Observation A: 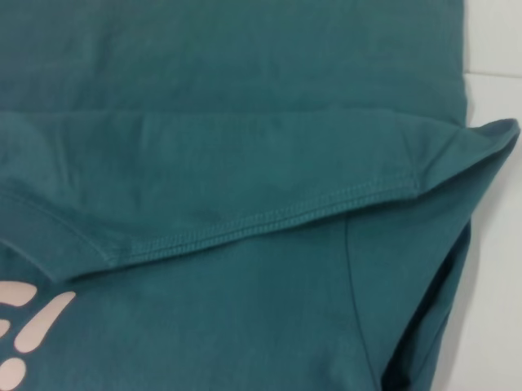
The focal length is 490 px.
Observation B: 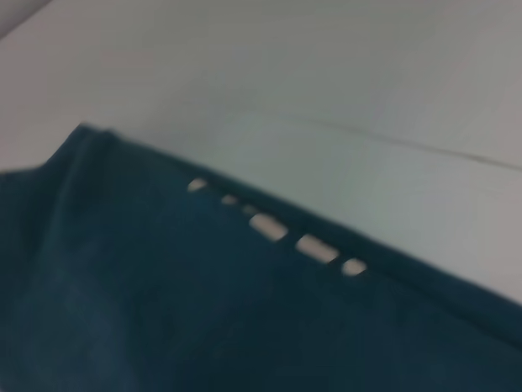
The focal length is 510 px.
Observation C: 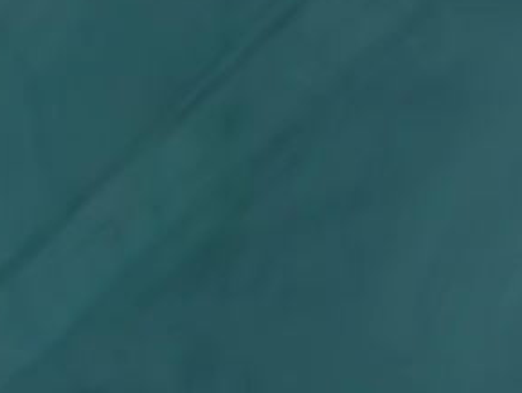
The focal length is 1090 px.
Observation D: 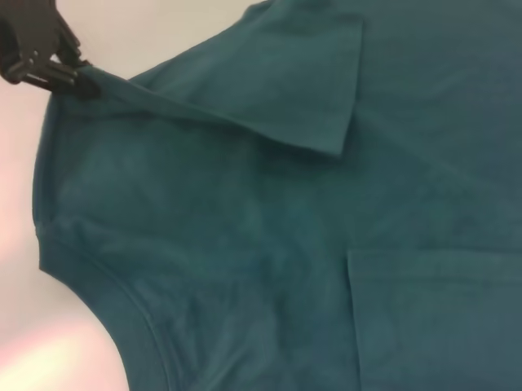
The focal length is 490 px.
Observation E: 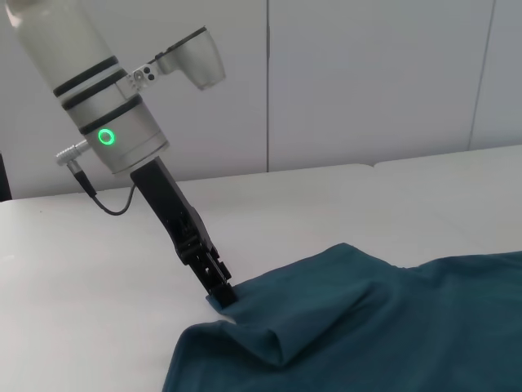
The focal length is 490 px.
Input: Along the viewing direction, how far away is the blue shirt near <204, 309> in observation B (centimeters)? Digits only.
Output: 34.8
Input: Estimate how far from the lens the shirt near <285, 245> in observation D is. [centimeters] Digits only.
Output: 33.7
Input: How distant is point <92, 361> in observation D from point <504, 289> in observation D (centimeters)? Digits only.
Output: 25.7
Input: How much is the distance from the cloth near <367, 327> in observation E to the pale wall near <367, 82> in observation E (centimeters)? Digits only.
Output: 48.0
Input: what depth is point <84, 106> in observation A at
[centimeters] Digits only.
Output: 31.1
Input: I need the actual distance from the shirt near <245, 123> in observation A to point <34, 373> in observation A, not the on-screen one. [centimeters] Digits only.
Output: 15.5
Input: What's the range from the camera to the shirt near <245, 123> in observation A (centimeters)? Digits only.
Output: 26.7
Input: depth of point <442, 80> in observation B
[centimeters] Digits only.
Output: 45.2
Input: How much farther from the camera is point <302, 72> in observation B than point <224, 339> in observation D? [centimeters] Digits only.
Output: 21.1
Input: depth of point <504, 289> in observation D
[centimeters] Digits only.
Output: 30.2
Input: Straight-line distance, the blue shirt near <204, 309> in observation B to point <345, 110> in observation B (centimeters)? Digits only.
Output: 22.2
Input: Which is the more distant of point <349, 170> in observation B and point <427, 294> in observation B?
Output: point <349, 170> in observation B
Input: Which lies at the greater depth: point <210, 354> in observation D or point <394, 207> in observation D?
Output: point <394, 207> in observation D
